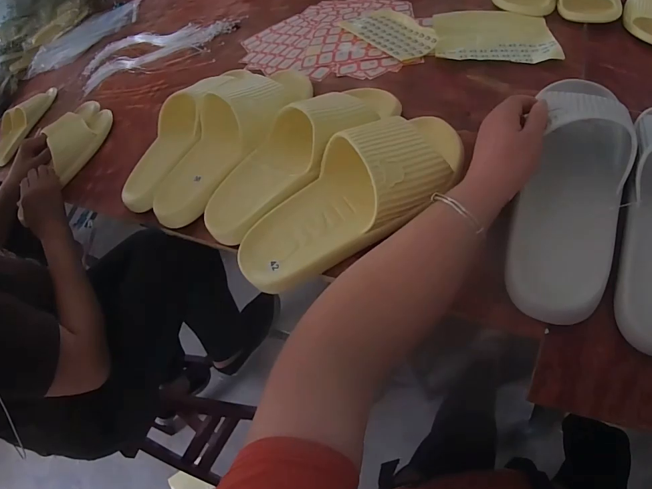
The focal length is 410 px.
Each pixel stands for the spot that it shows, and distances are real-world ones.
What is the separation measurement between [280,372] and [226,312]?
709mm

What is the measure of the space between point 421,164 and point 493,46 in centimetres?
26.7

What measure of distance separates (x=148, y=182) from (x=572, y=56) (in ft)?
1.837

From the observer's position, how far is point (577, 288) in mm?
271

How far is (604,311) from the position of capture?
0.271 m

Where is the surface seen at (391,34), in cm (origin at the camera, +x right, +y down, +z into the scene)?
(8.2, -30.1, 52.9)

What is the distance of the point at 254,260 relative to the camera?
0.372 m

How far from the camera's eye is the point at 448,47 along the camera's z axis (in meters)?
0.483

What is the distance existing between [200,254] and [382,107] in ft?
1.805

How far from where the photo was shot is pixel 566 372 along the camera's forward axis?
263 millimetres

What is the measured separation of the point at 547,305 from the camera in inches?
10.92

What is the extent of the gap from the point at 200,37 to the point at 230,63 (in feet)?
0.594

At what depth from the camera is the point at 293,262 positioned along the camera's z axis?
0.369 metres

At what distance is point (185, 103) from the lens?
19.50 inches

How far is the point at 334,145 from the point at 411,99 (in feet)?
0.463

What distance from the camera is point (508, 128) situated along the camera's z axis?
1.012 feet

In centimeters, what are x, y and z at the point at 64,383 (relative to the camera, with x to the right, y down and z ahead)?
(-37.1, 17.6, 46.3)

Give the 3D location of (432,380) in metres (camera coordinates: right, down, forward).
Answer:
(0.233, 0.304, 0.863)
